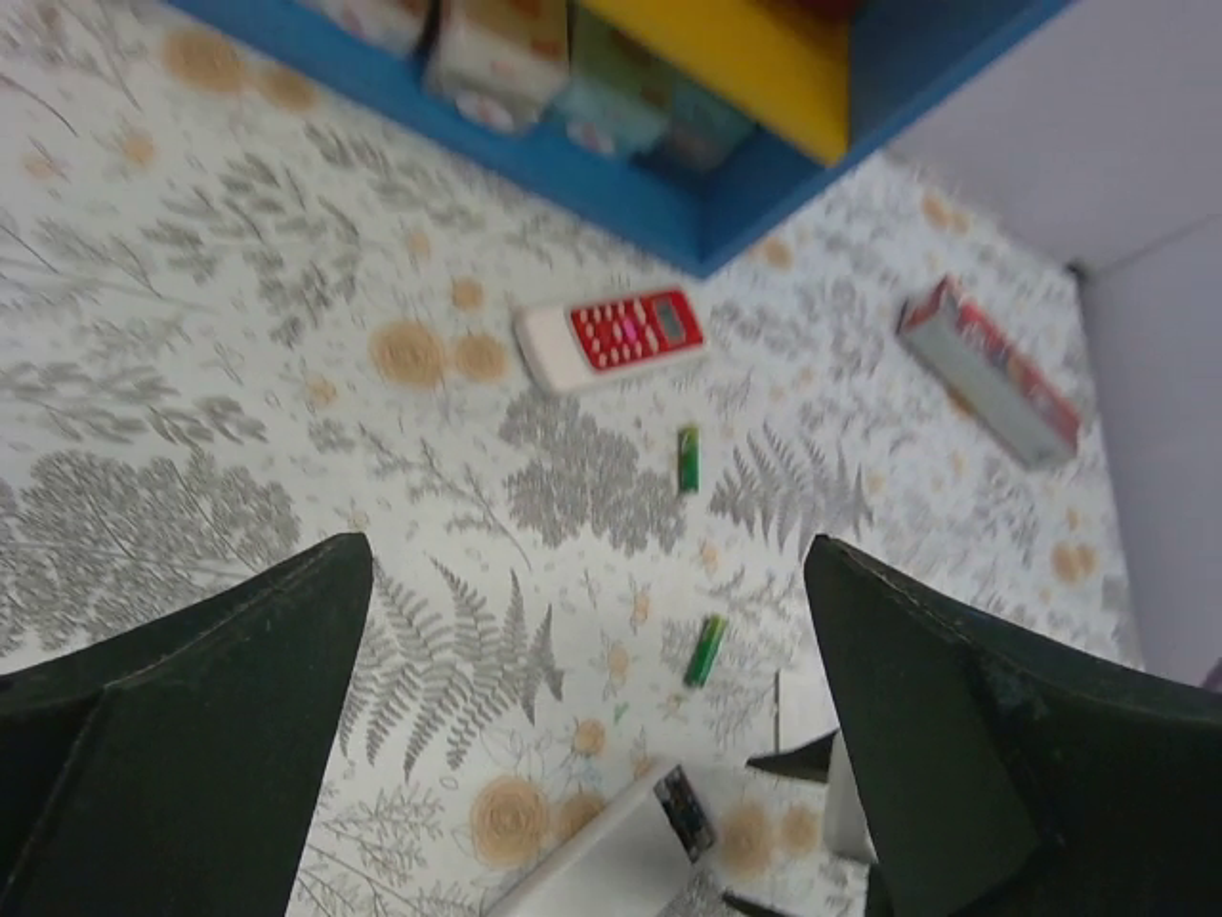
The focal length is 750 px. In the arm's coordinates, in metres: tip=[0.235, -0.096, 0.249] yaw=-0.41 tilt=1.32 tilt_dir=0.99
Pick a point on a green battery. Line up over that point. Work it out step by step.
Green battery: pixel (715, 629)
Where the gripper would land: (311, 670)
Offset right in the picture ≈ 0.220 m
Offset up in the picture ≈ 0.037 m
Picture right, in the arm's axes = (cos(yaw), sin(yaw)) = (cos(-0.41), sin(-0.41)) = (0.917, -0.399)
Picture up, in the arm's axes = (-sin(yaw), cos(yaw)) = (0.399, 0.917)
Move = offset right · picture right + offset up · picture up = 0.220 · (0.917, -0.399) + 0.037 · (0.399, 0.917) = (0.217, -0.054) m
Goal = tip + move = (0.235, -0.096) + (0.217, -0.054) = (0.452, -0.150) m
Distance to move = √(0.217² + (-0.054)²) = 0.224 m
Lined up before moving (within 0.02 m)? 0.224 ≥ 0.02, so no
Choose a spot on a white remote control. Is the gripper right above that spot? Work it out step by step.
White remote control: pixel (617, 339)
Where the gripper would land: (311, 670)
Offset right in the picture ≈ 0.142 m
Offset up in the picture ≈ 0.199 m
Picture right, in the arm's axes = (cos(yaw), sin(yaw)) = (cos(-0.41), sin(-0.41)) = (0.917, -0.399)
Picture up, in the arm's axes = (-sin(yaw), cos(yaw)) = (0.399, 0.917)
Move = offset right · picture right + offset up · picture up = 0.142 · (0.917, -0.399) + 0.199 · (0.399, 0.917) = (0.210, 0.126) m
Goal = tip + move = (0.235, -0.096) + (0.210, 0.126) = (0.445, 0.030) m
Distance to move = √(0.210² + 0.126²) = 0.245 m
Lined up (within 0.02 m)? 0.245 ≥ 0.02, so no
